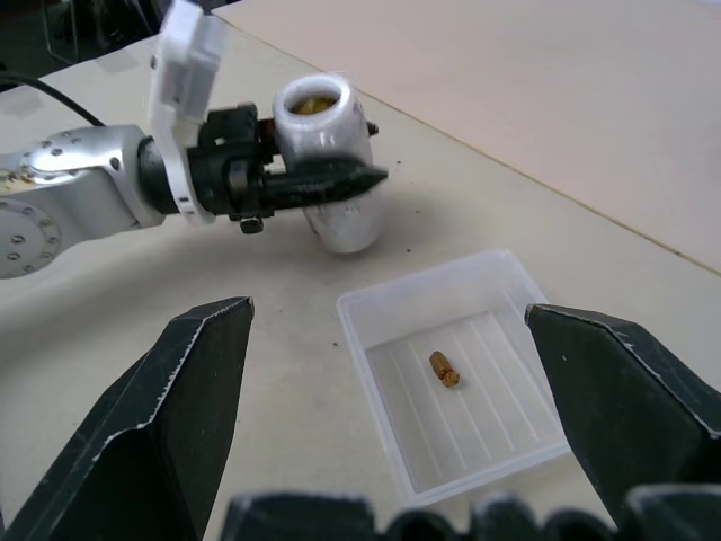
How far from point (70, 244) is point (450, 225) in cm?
25.9

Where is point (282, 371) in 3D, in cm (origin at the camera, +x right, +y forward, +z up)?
(-4.5, 27.6, -6.3)

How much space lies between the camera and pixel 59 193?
24.9cm

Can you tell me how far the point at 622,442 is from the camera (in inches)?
2.79

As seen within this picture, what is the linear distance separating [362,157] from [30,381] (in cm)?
26.2

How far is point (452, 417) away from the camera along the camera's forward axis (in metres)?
0.246

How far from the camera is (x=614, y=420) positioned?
0.238 ft

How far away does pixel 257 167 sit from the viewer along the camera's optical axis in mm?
261

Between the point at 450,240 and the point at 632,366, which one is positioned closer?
the point at 632,366

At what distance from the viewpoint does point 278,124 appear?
26.0cm

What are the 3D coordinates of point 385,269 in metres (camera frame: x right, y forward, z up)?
(0.023, 0.320, 0.000)

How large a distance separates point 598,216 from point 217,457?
1.091ft

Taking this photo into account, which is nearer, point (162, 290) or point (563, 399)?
point (563, 399)

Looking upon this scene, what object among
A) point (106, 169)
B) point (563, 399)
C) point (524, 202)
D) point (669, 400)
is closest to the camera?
point (669, 400)

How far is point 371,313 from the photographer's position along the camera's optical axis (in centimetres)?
28.8

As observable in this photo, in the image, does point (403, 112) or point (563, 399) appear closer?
point (563, 399)

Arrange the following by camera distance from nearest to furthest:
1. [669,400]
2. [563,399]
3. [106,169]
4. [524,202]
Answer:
[669,400], [563,399], [106,169], [524,202]

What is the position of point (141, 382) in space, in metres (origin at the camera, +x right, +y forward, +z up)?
(-0.030, 0.063, -0.016)

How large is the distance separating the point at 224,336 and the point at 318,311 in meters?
0.220

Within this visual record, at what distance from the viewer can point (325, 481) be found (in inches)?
9.04

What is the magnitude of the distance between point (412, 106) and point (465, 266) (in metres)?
0.239

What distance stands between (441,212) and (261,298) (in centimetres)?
15.3

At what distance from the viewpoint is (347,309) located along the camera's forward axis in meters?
0.284
